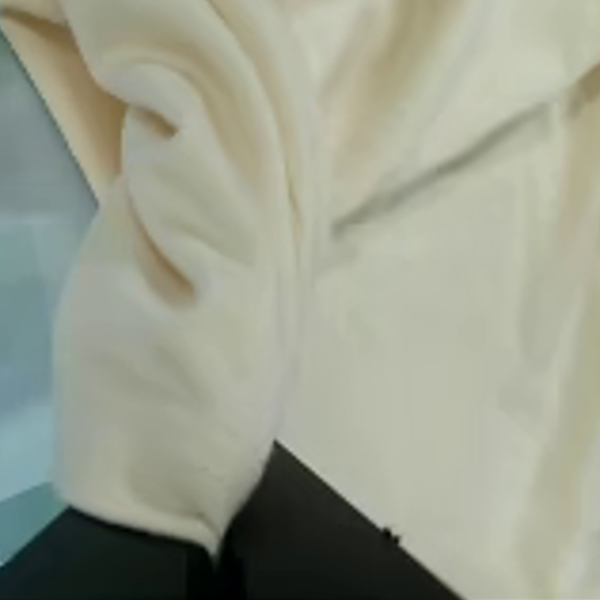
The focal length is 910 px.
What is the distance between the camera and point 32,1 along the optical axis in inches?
9.70

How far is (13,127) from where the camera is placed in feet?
0.84

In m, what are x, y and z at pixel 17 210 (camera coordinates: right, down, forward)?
(-0.083, -0.026, 0.261)

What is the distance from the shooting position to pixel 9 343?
264 mm

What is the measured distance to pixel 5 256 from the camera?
260 millimetres

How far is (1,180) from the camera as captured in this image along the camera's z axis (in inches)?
10.11

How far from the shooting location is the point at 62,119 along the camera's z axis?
0.857ft

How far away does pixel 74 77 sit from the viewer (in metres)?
0.26

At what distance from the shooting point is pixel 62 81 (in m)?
0.26

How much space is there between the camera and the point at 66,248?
0.897 feet

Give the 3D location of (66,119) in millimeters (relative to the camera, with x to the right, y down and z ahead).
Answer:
(-68, -53, 262)
